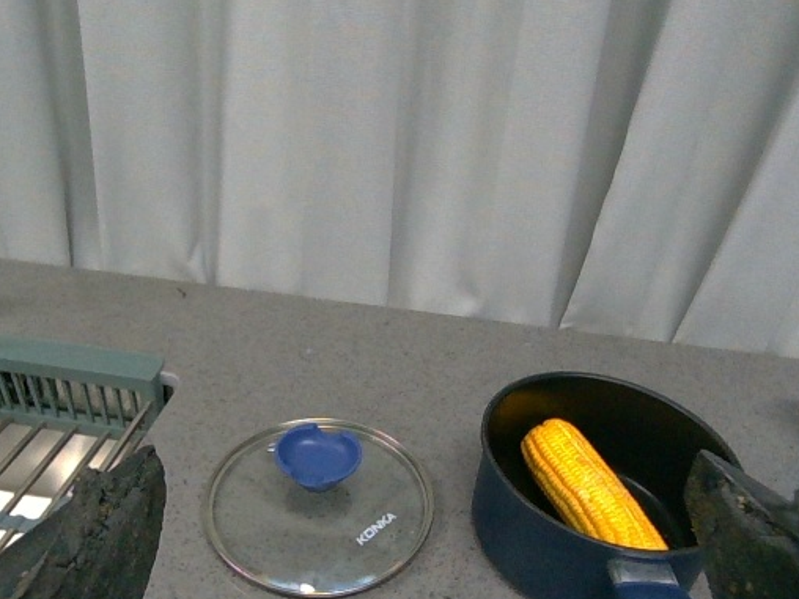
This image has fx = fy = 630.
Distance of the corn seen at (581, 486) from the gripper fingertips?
0.348 meters.

